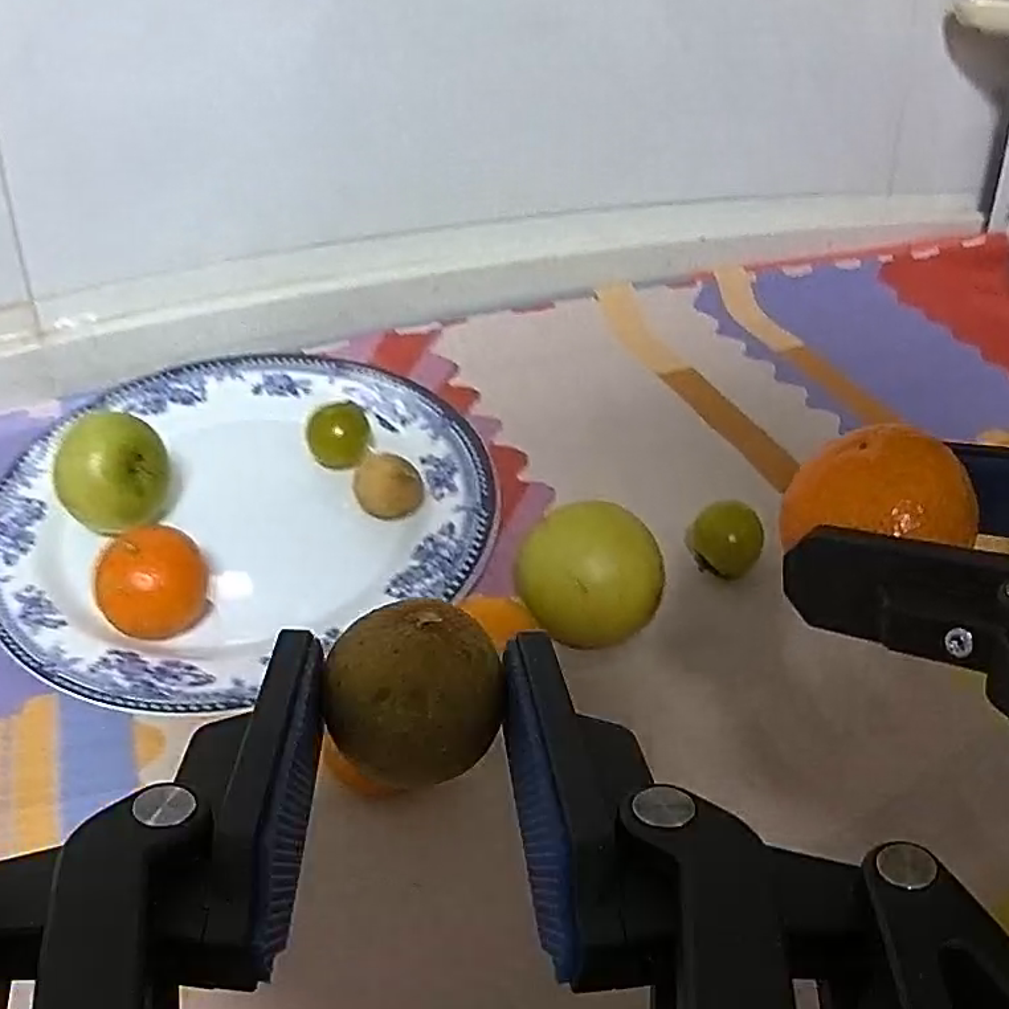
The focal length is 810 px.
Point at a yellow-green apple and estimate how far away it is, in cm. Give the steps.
Pixel: (588, 571)
Opposite edges: (538, 522), (644, 628)
Size in pixels = sqrt((644 - 538)**2 + (628 - 522)**2) = 150 px
True size ~ 5.0 cm
Depth = focal length * true size / size in pixels = 810 * 5.0 / 150 = 27.0 cm
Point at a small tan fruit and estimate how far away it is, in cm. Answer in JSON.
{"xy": [389, 485], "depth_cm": 32.0}
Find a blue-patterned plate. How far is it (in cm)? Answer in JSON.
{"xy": [24, 597], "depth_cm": 28.4}
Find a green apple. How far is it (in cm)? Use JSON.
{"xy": [110, 470], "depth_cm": 30.4}
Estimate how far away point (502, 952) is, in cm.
18.7
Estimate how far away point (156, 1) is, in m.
0.320
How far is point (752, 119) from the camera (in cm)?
45.3
